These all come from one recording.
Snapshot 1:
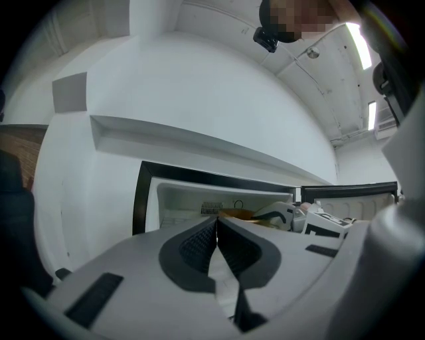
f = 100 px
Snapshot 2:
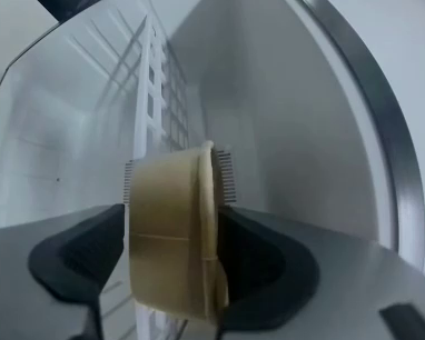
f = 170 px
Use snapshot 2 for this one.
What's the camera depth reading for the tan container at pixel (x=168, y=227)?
Close to 87 mm.
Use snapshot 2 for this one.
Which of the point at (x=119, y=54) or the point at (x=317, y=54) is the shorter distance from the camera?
I'd say the point at (x=317, y=54).
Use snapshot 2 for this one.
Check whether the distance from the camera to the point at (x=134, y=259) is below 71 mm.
No
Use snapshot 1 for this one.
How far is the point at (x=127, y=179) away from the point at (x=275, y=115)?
Looks like 1293 mm.
